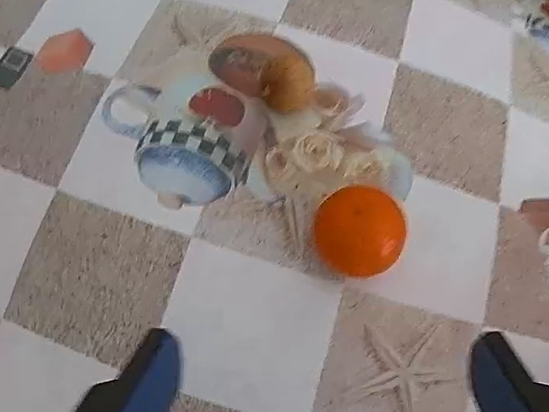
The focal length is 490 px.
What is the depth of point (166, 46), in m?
0.227
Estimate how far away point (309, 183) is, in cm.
21.4
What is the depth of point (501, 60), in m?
0.262
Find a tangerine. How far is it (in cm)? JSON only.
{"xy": [358, 228], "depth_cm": 17.9}
